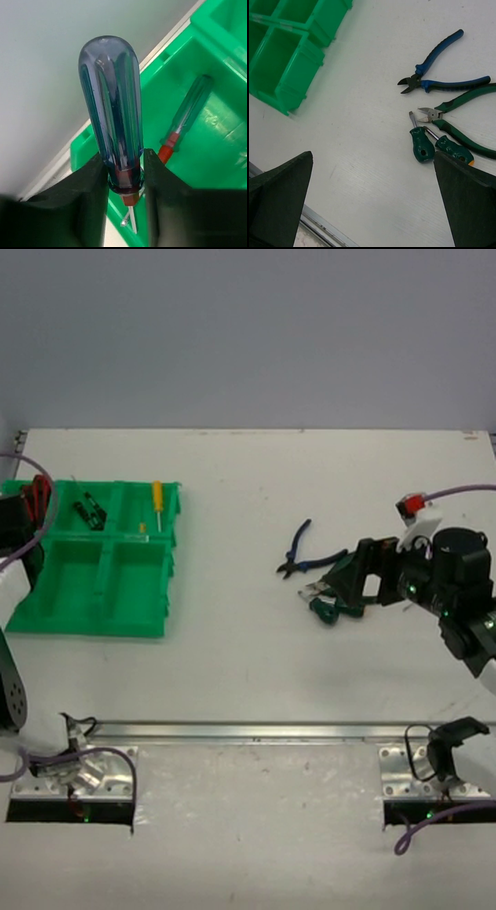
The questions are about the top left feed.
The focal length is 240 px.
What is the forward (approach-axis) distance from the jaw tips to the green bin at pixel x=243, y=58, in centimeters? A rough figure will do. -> 6 cm
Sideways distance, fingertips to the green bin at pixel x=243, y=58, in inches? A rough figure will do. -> Right by 3 in
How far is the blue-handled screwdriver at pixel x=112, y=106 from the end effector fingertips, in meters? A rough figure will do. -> 0.06 m
